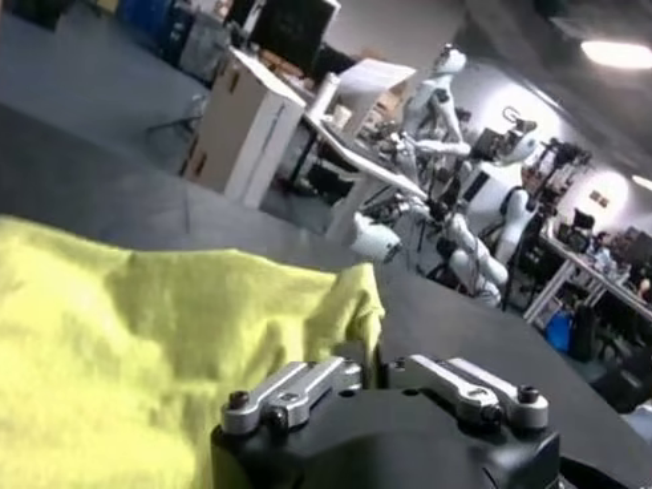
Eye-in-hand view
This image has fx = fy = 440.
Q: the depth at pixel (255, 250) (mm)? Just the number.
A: 534
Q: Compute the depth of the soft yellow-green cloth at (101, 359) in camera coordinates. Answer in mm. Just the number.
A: 289
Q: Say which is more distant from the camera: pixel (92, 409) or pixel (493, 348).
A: pixel (493, 348)
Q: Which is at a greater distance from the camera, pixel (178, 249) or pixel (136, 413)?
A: pixel (178, 249)
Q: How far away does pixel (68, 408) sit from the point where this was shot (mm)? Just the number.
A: 265
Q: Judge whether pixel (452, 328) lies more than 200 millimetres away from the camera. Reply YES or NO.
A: YES
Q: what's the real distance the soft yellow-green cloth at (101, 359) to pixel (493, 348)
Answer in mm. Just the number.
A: 451
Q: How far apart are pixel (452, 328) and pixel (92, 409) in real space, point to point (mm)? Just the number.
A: 422
